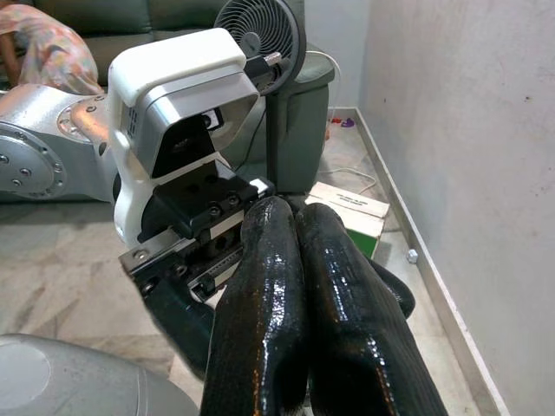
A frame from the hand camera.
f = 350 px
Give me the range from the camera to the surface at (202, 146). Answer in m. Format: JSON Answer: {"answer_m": 0.150}
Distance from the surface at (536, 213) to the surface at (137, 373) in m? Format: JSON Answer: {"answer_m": 0.732}
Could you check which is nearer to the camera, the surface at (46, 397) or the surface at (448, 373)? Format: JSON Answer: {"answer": "surface at (46, 397)"}
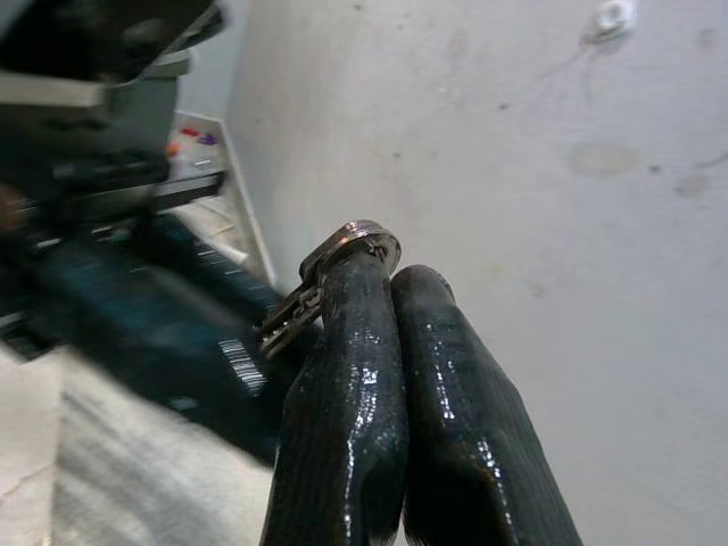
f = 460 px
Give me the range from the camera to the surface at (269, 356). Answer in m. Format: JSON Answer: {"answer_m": 0.097}
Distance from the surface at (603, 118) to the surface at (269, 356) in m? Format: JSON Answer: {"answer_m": 0.543}
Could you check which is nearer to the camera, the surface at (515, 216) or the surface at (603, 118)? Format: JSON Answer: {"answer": "surface at (603, 118)"}
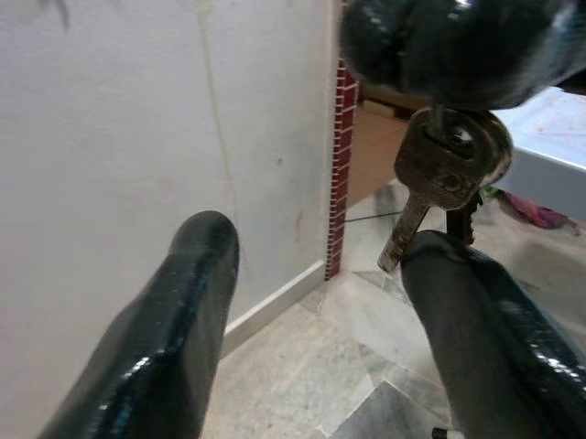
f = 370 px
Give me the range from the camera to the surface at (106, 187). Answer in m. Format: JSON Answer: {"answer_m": 0.562}
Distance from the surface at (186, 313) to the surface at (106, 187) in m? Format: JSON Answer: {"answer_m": 0.572}
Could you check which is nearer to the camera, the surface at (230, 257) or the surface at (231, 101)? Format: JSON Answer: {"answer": "surface at (230, 257)"}
